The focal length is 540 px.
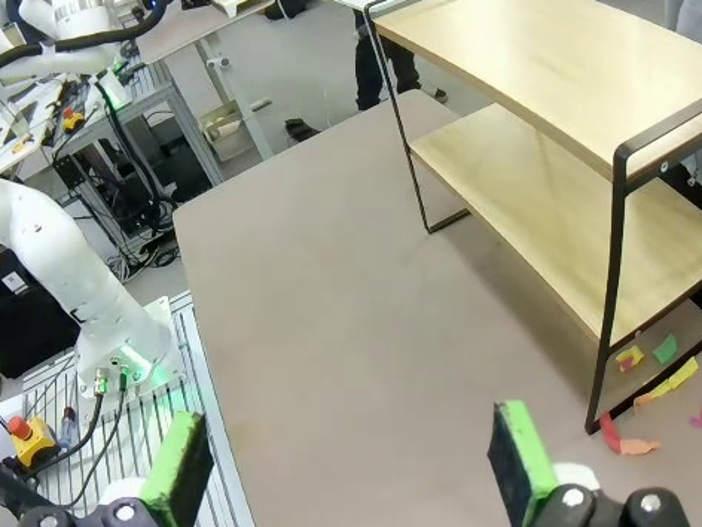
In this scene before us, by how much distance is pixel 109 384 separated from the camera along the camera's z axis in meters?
0.909

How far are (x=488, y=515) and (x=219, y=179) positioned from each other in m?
2.193

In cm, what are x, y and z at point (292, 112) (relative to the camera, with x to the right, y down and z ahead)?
(-34.0, -88.9, 306.7)

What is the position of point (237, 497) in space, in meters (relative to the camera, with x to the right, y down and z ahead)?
(-0.166, 0.352, 0.741)

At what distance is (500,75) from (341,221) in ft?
1.645

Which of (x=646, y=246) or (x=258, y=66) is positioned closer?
(x=646, y=246)

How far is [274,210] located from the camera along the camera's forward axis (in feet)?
3.182

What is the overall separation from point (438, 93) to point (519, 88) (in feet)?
8.496

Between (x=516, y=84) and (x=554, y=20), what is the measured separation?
0.464 feet

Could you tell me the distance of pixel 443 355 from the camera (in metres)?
0.659

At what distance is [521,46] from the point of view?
455 mm

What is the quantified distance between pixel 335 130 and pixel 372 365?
1.935 feet

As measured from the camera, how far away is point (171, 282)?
234.5 cm

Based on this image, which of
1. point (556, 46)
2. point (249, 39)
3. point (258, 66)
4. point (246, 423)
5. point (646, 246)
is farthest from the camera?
point (249, 39)

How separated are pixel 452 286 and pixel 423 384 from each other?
0.517 ft

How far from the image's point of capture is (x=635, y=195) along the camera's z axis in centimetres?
52.5

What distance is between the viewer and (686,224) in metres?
0.477

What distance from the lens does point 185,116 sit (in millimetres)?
2217

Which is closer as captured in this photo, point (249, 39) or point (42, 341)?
point (42, 341)

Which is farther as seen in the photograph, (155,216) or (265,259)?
(155,216)

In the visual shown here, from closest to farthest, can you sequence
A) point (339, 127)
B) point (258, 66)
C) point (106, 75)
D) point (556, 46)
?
point (556, 46) < point (339, 127) < point (106, 75) < point (258, 66)

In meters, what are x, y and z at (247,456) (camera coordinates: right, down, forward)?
(-0.126, 0.241, 0.632)

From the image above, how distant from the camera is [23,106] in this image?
2.547m
